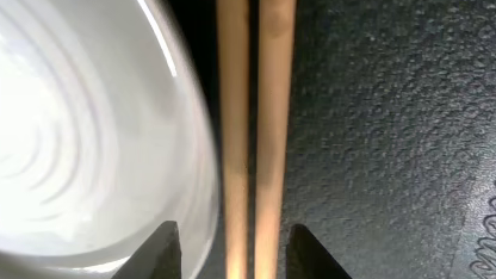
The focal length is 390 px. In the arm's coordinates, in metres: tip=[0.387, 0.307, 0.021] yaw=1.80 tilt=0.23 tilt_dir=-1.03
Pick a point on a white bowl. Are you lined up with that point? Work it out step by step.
White bowl: pixel (32, 147)
Going straight down, the gripper lands at: (242, 185)
Offset right in the image ~ -0.073 m
Offset up in the image ~ 0.000 m
Image right, in the arm's axes = (cos(yaw), sin(yaw)) = (cos(1.80), sin(1.80)) = (-0.227, 0.974)
Image up, in the arm's axes = (-sin(yaw), cos(yaw)) = (-0.974, -0.227)
Move = offset right * image right + offset up * image up = -0.073 * (-0.227, 0.974) + 0.000 * (-0.974, -0.227) = (0.017, -0.071) m
New position = tip + move = (0.387, 0.307) + (0.017, -0.071) = (0.404, 0.236) m
Distance to move = sqrt(0.017**2 + (-0.071)**2) = 0.073 m
Lined up (within 0.02 m)? 0.073 >= 0.02, so no
